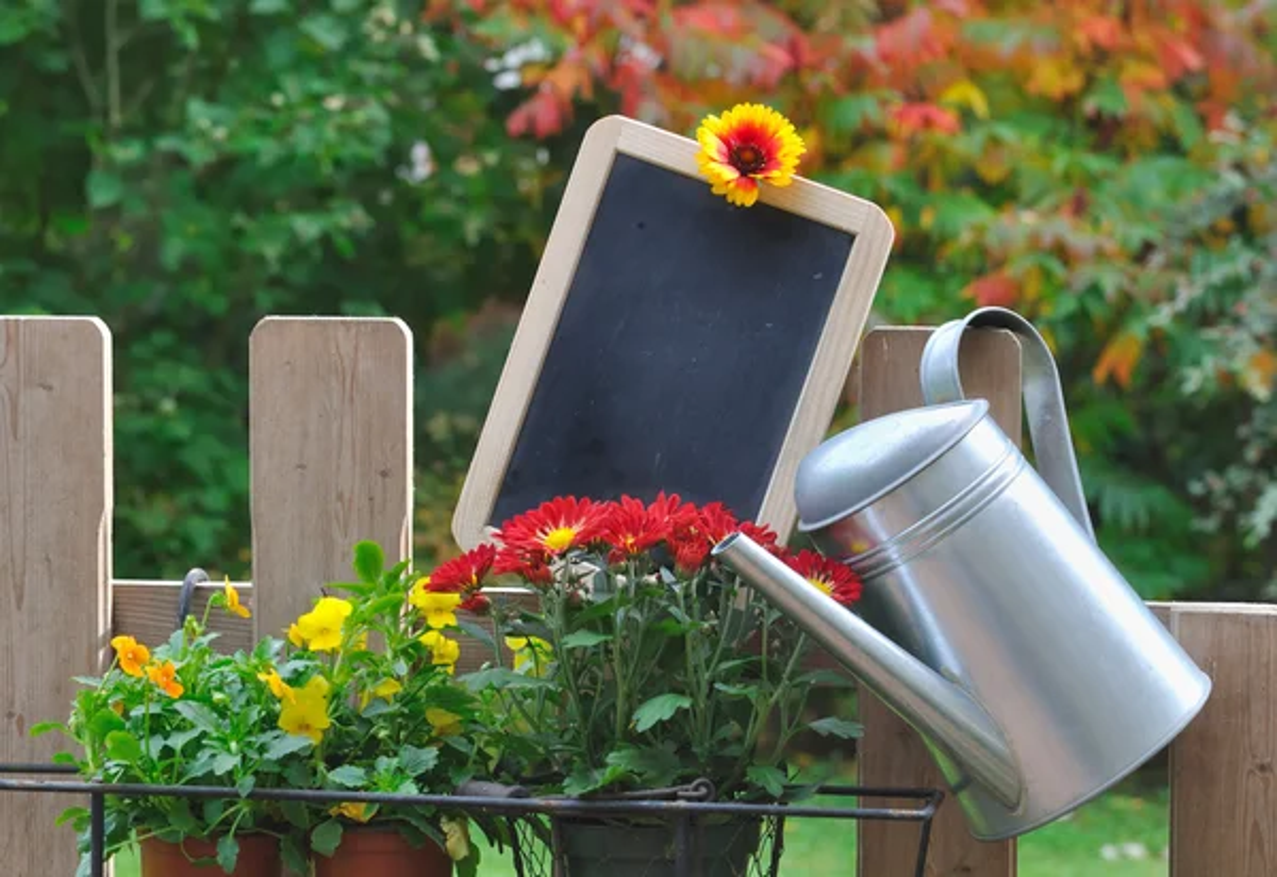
Tell me how far into the scene the metal watering can sits, measured from the camera. (in m) Round it. Number only.
1.6
What is the range offset of point <92, 405> behind the watering can spout at <888, 673> in m? Round it. Number only.
0.3
How much distance separates the camera from the wooden frame of chalkboard in m? Round it. Number only.
1.8
